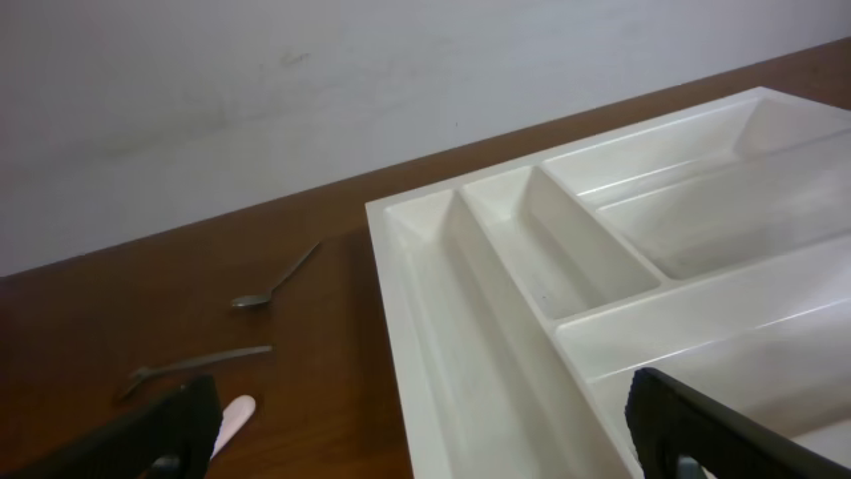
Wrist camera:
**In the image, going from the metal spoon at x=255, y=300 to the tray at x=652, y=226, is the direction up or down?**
up

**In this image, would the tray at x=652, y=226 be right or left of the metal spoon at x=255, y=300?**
right

